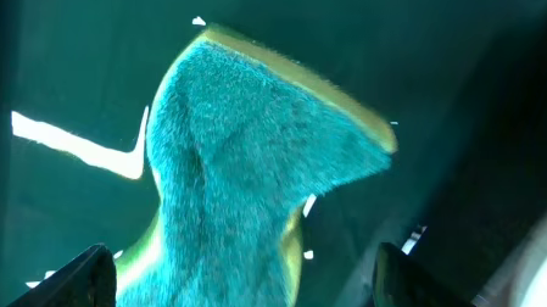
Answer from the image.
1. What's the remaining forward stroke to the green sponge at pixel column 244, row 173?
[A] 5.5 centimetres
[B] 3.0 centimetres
[B]
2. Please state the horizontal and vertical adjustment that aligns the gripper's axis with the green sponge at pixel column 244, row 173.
right by 0.1 centimetres and up by 0.7 centimetres
